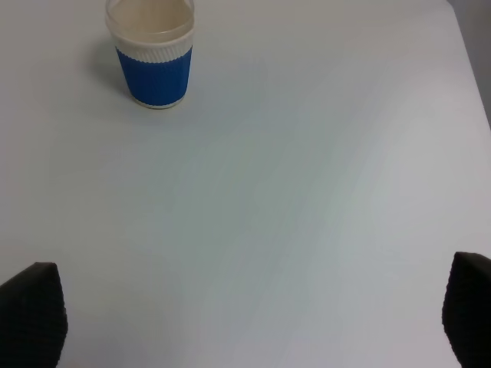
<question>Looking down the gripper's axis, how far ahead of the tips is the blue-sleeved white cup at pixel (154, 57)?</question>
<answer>235 millimetres</answer>
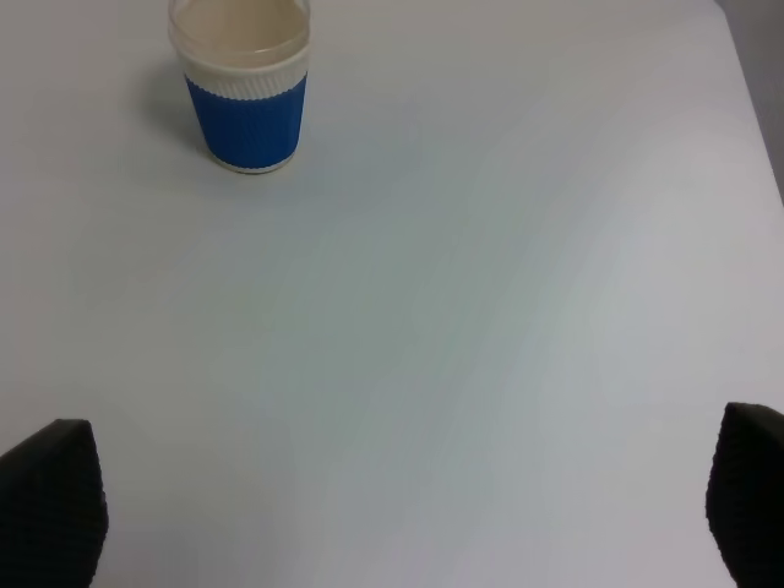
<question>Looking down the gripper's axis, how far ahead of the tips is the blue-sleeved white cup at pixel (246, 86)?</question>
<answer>233 millimetres</answer>
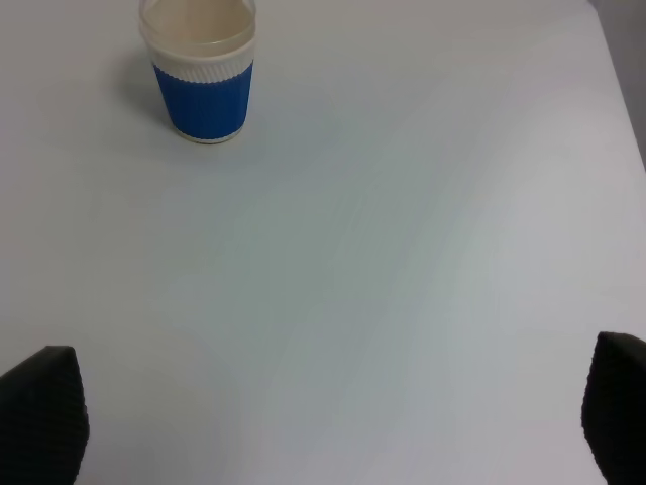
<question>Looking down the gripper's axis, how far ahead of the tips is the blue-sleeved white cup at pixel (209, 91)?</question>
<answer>243 millimetres</answer>
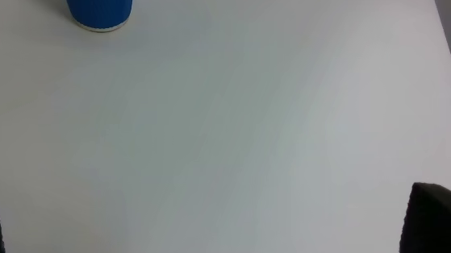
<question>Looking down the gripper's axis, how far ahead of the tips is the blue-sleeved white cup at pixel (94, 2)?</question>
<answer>250 millimetres</answer>
